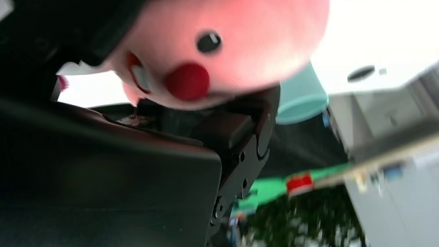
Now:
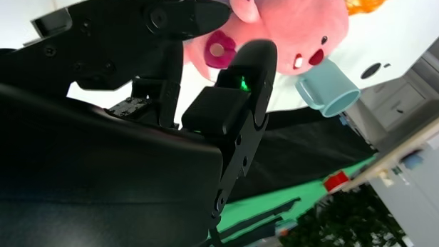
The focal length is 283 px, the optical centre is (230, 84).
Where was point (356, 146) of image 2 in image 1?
[331, 150]
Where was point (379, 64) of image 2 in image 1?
[372, 68]
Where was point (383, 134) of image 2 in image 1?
[369, 139]
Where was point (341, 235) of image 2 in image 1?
[306, 222]
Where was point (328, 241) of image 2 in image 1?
[293, 226]
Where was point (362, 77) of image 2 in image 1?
[349, 79]
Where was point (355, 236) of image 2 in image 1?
[320, 225]
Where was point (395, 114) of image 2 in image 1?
[387, 122]
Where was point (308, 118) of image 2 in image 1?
hidden
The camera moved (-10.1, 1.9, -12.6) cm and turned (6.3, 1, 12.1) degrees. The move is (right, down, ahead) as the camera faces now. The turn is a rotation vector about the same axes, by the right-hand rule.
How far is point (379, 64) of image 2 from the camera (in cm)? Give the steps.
Same point in image 1: (372, 68)
Lens distortion: small
With the camera's turn undone = (372, 68) rotated by (-6.3, -1, -12.1) degrees = (362, 70)
Disparity in x = 362 − 379 = -17 px
Pixels from centre = 362 − 230 = 132 px
Depth = (focal length × move right − pixels from centre × move ahead) / disparity = (283 × (-10.1) − 132 × (-12.6)) / (-17) = (-2858.3 − (-1663.2)) / (-17) = -1195.1 / (-17) = 70.3 cm
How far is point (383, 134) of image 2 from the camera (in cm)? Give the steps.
Same point in image 1: (369, 139)
Lens distortion: small
With the camera's turn undone = (369, 139) rotated by (-6.3, -1, -12.1) degrees = (378, 141)
Disparity in y = 141 − 134 = 7 px, too small to triangulate
Depth by eye ≈ 201.5 cm
